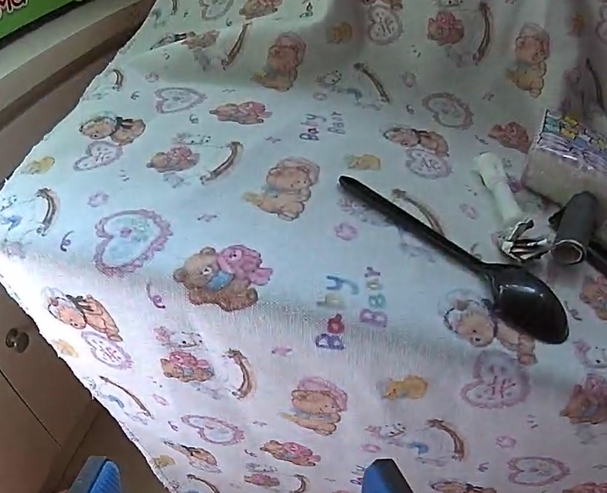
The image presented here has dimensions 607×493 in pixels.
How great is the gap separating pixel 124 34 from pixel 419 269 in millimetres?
386

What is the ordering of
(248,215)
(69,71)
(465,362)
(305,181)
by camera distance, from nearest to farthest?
1. (465,362)
2. (248,215)
3. (305,181)
4. (69,71)

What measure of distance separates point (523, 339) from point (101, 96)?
26.0 cm

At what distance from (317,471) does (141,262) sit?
0.531 ft

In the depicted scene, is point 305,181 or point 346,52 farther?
point 346,52

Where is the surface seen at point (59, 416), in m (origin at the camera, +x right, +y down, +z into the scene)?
(-0.258, 0.173, 0.432)

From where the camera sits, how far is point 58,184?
20.9 centimetres

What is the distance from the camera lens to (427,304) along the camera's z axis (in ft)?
0.55

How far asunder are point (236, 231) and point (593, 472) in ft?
0.64

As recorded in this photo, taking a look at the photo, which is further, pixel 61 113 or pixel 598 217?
pixel 61 113

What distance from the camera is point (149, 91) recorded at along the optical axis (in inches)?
10.95

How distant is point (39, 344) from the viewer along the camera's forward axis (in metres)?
0.39

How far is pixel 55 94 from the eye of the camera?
1.130 ft

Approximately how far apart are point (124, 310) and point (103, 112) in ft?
0.46

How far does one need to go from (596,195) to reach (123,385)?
26.5 cm

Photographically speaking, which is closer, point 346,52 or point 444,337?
point 444,337

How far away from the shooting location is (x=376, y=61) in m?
0.30

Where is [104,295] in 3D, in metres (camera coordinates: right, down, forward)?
(-0.077, 0.017, 0.173)

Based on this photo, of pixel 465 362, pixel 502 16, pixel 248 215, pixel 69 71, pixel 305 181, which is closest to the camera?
pixel 465 362

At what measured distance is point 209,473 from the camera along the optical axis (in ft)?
0.94

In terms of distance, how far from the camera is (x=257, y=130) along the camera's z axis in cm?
25.0

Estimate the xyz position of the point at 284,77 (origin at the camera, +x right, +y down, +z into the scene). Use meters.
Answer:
(-0.010, -0.113, 0.303)

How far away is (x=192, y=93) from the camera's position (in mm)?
283
